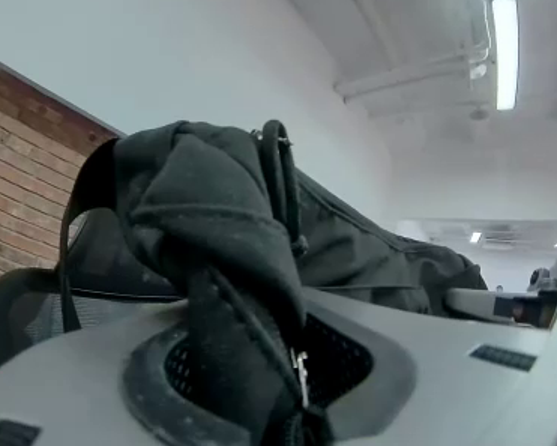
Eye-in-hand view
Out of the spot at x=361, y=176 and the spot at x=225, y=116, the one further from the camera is the spot at x=361, y=176.
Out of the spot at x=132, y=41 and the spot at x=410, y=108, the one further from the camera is the spot at x=410, y=108.
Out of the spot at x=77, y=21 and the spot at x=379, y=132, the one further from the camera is the spot at x=379, y=132.
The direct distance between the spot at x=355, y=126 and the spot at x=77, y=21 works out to 2.29 m.
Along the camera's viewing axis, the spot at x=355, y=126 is 2.11 m out.
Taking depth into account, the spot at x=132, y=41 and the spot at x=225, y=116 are 0.57 m apart.
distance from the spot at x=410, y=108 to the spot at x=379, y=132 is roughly 0.55 m
